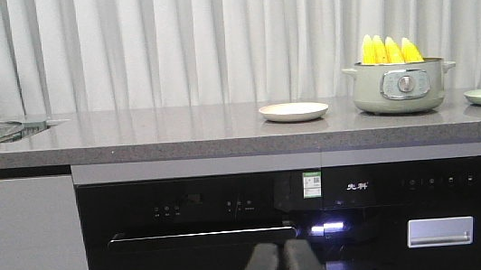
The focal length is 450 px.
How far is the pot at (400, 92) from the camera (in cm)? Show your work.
True size ~ 12.3 cm
Edge pixels: (398, 64), (402, 112)
Size in pixels = sqrt((402 - 398)**2 + (112 - 64)**2) = 48 px
Depth = focal length * true size / size in pixels = 450 * 12.3 / 48 = 115.3 cm
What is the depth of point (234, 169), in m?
1.071
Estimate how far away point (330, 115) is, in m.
1.270
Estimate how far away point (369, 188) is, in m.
1.098
